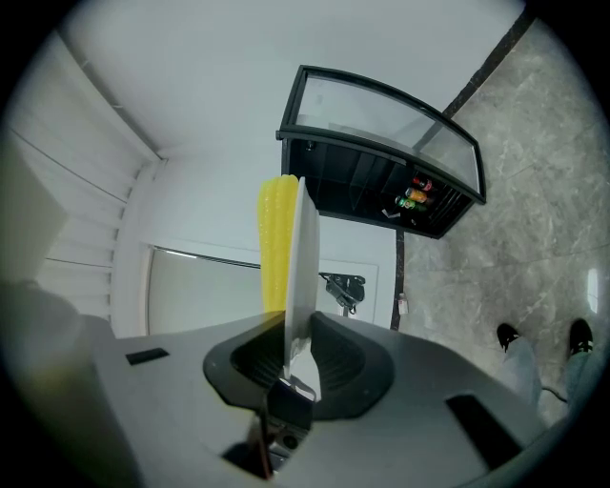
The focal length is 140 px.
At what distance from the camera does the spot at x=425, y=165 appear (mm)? The camera is 411 millimeters from the spot at x=425, y=165.
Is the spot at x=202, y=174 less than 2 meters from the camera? yes
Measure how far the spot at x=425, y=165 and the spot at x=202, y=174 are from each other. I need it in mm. About 1707 millimeters.
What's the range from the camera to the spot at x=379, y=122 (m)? It's roughly 0.474 meters from the lens.
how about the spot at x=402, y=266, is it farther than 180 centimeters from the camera no
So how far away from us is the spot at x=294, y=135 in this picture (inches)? Looks like 16.3 inches.
